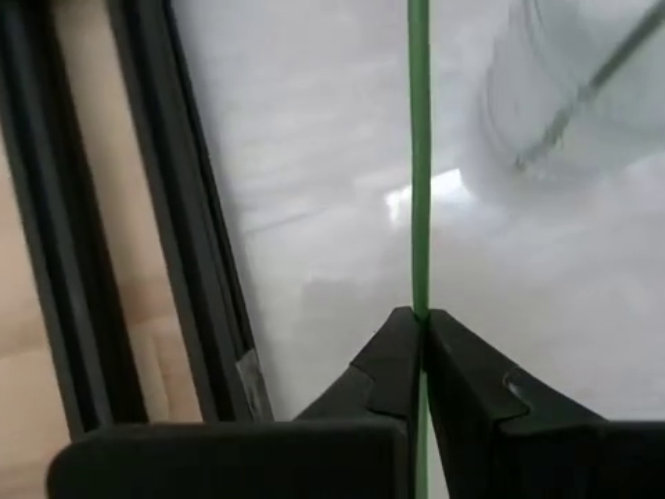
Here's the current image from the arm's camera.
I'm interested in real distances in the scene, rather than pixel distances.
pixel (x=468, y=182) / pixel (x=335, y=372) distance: 10 cm
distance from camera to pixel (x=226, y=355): 19 cm
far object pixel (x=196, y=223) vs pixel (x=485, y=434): pixel (x=196, y=223)
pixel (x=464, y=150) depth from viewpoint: 19 cm
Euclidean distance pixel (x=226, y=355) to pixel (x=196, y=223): 5 cm
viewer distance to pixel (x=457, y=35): 19 cm
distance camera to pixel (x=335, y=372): 20 cm
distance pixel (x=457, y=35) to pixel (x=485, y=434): 18 cm
